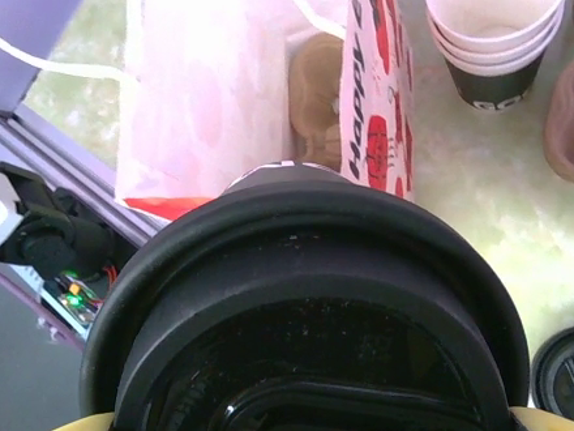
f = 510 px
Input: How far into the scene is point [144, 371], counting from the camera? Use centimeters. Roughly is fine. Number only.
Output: 8
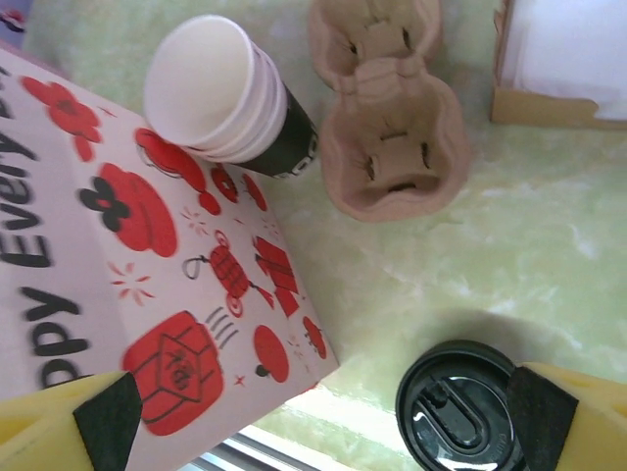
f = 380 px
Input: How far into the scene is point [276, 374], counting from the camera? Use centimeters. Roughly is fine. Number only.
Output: 24
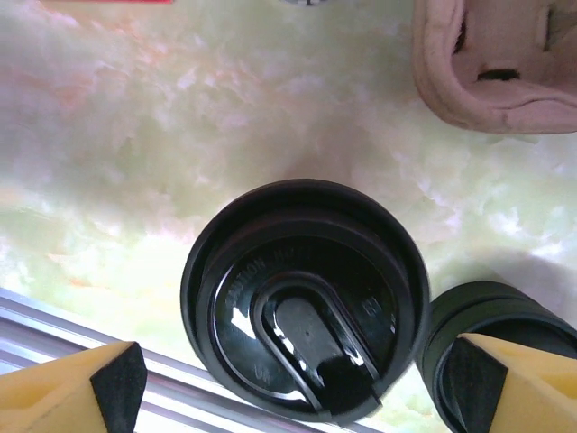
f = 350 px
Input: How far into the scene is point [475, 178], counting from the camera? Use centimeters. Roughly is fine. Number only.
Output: 22
